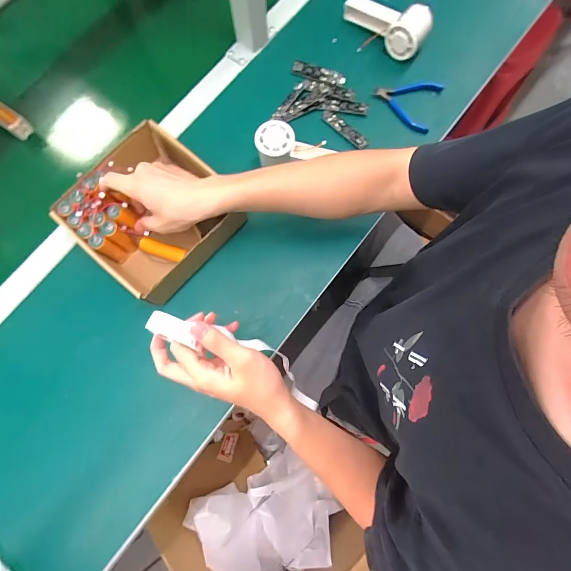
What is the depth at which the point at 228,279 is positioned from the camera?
0.530 meters

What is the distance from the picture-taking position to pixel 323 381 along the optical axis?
0.644m

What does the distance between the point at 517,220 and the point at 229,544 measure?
0.956 metres

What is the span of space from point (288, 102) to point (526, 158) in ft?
1.400

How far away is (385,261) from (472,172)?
0.404 metres

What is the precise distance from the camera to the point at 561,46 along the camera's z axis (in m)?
1.596

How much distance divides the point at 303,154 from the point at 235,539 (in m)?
0.907

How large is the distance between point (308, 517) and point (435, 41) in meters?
1.249

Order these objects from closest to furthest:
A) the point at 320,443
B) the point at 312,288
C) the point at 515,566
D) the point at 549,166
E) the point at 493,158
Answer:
the point at 515,566
the point at 549,166
the point at 493,158
the point at 320,443
the point at 312,288

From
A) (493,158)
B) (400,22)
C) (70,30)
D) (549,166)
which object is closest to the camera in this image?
(549,166)

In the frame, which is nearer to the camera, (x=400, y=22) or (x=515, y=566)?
(x=515, y=566)

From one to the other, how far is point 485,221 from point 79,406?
25.11 inches

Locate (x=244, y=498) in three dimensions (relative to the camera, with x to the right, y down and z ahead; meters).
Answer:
(-0.105, 0.545, 0.861)

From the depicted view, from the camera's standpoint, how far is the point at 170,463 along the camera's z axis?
60.0cm

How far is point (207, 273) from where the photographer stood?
0.531 metres

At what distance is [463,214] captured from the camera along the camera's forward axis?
14.45 inches

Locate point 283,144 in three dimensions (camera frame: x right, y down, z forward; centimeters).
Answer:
(-0.2, -21.0, 52.6)

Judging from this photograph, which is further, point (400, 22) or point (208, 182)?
point (400, 22)

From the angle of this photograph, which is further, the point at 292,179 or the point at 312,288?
the point at 312,288

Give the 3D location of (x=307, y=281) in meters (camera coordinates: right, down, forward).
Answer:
(0.035, -0.006, 0.537)

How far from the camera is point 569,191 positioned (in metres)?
0.238

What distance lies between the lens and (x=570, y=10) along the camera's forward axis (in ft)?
4.633

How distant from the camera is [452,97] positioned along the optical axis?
2.064 feet
